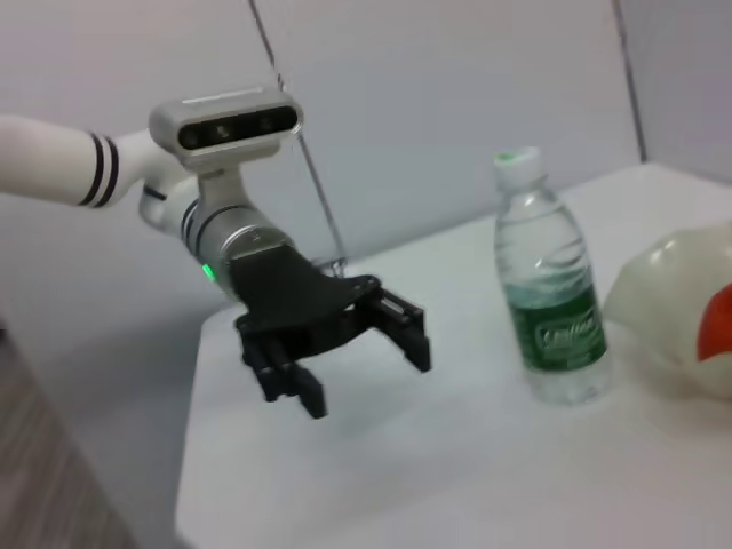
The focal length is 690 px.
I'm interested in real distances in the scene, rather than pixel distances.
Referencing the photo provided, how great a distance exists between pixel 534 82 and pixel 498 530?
1.971 feet

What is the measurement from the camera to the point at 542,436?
45.9 cm

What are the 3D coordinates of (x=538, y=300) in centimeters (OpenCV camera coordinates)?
(10.7, 1.6, 45.1)

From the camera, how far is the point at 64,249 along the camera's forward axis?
0.821 metres

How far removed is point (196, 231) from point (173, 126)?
0.088 meters

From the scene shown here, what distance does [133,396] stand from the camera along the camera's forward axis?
2.974 feet

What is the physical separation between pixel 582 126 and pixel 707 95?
16.9cm

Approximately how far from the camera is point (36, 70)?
0.759 metres

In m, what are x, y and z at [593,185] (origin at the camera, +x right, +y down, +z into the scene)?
(0.276, -0.114, 0.876)

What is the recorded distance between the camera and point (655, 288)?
0.523 metres

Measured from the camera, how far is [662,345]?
463 millimetres

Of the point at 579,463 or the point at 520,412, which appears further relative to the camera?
the point at 520,412

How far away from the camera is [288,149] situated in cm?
83.7

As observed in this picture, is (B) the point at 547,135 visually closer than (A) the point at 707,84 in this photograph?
No

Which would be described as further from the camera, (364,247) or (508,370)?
(364,247)

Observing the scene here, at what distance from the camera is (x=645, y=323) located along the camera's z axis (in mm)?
478

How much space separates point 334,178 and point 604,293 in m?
0.375

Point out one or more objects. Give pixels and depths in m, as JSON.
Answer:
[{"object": "plate", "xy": [662, 321], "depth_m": 0.499}, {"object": "bottle", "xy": [554, 292], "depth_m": 0.446}]
